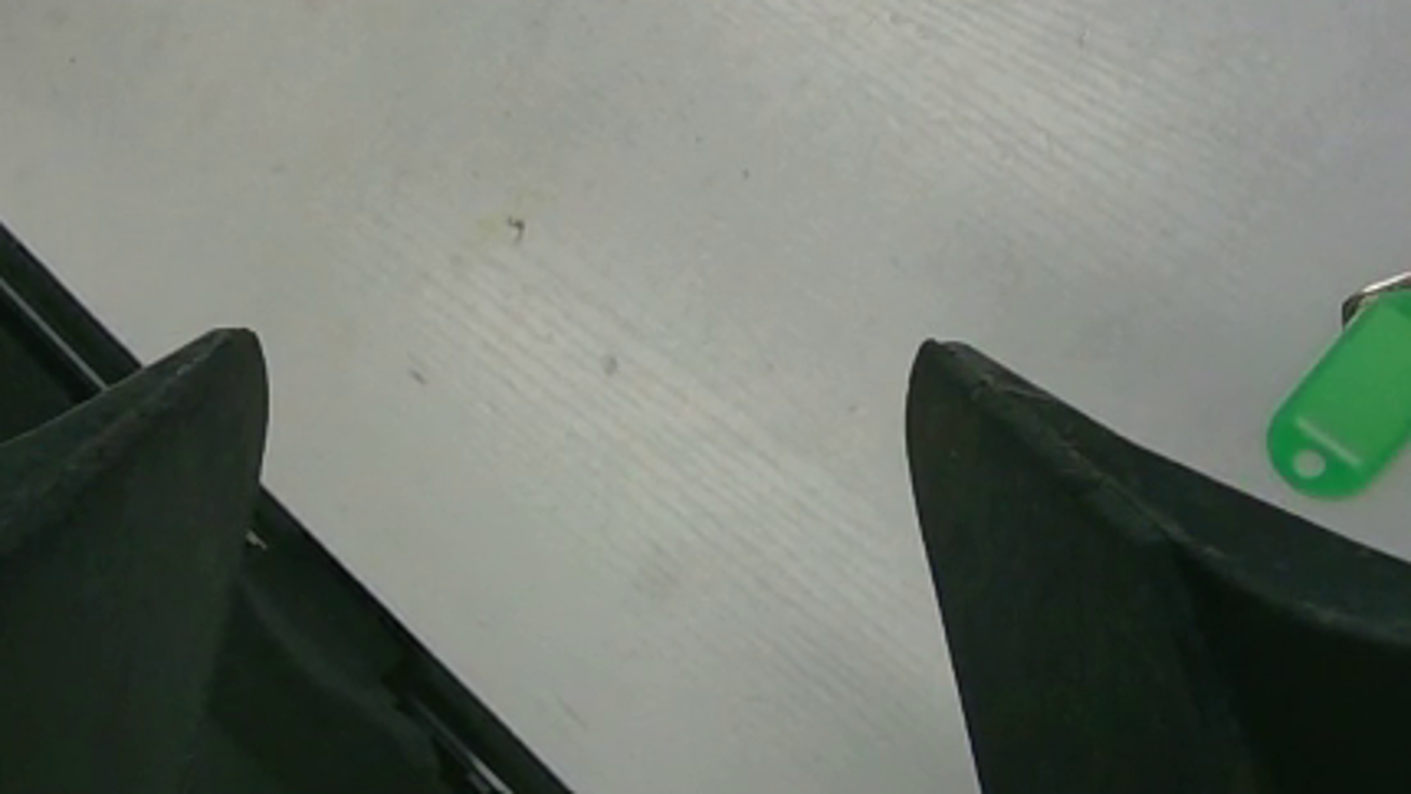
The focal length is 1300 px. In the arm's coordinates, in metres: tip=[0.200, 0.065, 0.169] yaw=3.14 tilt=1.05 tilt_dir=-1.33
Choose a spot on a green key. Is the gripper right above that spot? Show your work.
Green key: pixel (1363, 401)
Where the gripper would land: (875, 375)
Offset right in the image ≈ 0.102 m
Offset up in the image ≈ -0.006 m
Image right, in the arm's axes = (cos(yaw), sin(yaw)) = (cos(3.14), sin(3.14)) = (-1.000, 0.002)
Image up, in the arm's axes = (-sin(yaw), cos(yaw)) = (-0.002, -1.000)
Move = offset right × image right + offset up × image up = 0.102 × (-1.000, 0.002) + (-0.006) × (-0.002, -1.000) = (-0.102, 0.006) m
Goal = tip + move = (0.200, 0.065) + (-0.102, 0.006) = (0.098, 0.071) m
Distance to move = √((-0.102)² + 0.006²) = 0.102 m
Lined up (within 0.02 m)? 0.102 ≥ 0.02, so no
